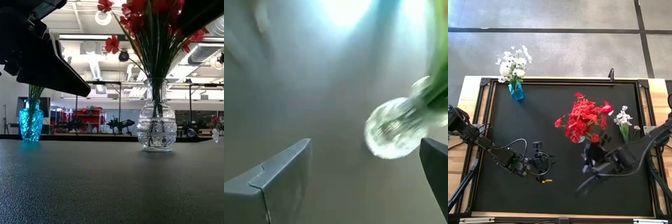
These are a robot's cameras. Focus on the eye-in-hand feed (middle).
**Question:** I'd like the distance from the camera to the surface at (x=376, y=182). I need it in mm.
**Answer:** 283 mm

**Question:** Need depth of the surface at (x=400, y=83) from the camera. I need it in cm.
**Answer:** 36.0 cm

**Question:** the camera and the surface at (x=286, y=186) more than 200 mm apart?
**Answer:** no

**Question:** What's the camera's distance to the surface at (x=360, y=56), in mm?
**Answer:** 367 mm

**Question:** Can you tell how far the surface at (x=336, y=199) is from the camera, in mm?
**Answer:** 265 mm

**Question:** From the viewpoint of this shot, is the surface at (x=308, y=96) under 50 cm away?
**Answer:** yes

